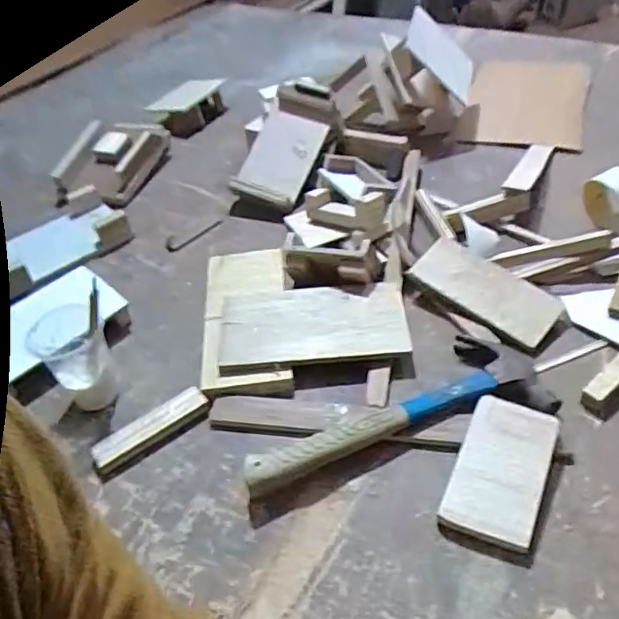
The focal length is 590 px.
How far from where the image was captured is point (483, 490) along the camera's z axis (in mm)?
472

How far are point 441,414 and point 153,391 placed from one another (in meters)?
0.29

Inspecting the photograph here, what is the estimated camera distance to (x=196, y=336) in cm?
64.3

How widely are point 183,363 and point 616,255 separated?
49.1cm

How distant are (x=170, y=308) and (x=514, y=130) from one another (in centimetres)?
91.1

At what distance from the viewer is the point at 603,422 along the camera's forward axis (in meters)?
0.53

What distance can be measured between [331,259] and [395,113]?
0.40 metres

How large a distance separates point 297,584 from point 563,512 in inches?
8.60

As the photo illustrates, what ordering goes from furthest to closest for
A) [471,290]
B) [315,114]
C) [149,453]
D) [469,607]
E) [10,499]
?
[315,114] > [471,290] > [149,453] > [469,607] > [10,499]

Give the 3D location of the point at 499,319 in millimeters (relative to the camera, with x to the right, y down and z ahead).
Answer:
(194, 10, 601)

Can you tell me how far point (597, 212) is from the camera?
72.3 centimetres

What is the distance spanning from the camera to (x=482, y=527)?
1.488ft

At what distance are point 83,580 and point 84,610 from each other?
0.038 feet

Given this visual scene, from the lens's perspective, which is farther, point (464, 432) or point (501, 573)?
point (464, 432)

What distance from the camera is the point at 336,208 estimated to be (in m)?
0.75

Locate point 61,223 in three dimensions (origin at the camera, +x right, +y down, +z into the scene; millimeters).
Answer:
(-360, -126, 856)

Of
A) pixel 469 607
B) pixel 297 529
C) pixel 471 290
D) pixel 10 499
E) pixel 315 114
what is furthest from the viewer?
pixel 315 114

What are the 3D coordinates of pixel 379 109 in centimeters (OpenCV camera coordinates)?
(11.6, -32.9, 96.8)

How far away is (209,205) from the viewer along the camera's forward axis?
0.87 m

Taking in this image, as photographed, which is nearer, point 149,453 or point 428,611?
point 428,611

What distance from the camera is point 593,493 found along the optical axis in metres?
0.48

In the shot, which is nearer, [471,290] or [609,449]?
[609,449]

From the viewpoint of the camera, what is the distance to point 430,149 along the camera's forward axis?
930mm
